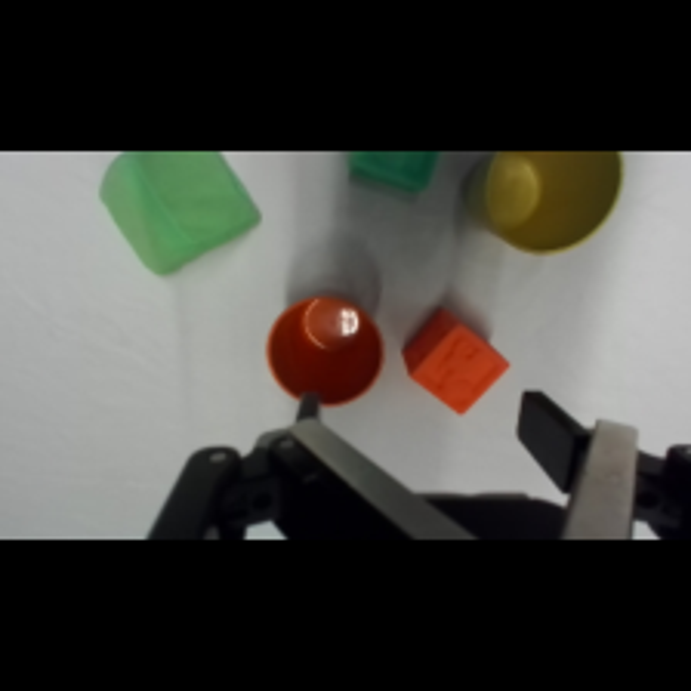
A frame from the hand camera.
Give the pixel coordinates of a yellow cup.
(550, 198)

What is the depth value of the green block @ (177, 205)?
around 26.5 centimetres

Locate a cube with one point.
(455, 359)

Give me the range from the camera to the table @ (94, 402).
around 36.0 centimetres

